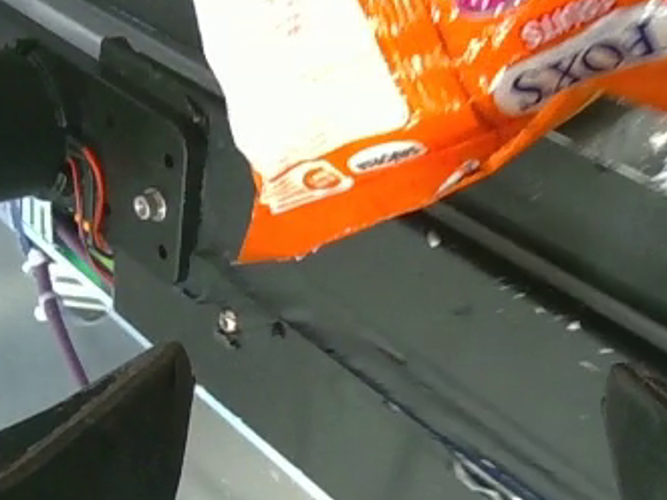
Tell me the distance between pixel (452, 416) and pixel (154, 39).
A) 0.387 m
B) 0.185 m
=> B
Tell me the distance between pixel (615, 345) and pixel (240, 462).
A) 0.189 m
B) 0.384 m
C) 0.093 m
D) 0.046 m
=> A
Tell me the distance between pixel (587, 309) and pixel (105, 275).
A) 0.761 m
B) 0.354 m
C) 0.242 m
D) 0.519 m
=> C
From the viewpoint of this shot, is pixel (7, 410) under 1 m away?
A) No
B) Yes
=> B
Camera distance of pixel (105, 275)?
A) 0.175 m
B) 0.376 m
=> B
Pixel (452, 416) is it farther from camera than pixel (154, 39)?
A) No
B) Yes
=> A
